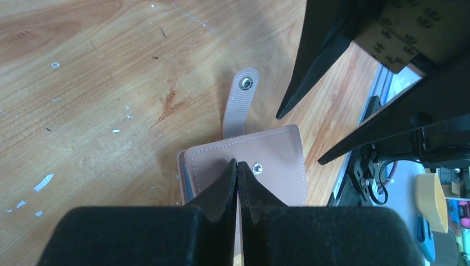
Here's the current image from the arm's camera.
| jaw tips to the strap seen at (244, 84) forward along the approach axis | 5.4cm. |
